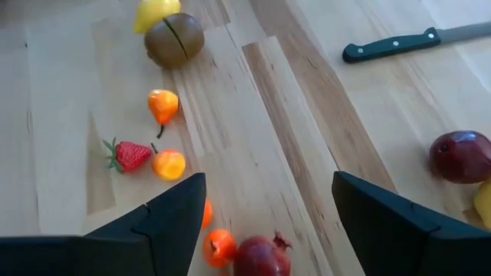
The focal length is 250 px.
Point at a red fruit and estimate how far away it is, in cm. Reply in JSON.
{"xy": [261, 260], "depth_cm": 19.4}
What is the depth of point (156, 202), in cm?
7.4
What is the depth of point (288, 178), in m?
0.250
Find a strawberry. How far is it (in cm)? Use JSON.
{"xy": [130, 154], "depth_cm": 24.4}
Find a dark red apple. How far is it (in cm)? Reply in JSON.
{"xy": [461, 148], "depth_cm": 20.9}
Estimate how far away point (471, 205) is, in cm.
22.9
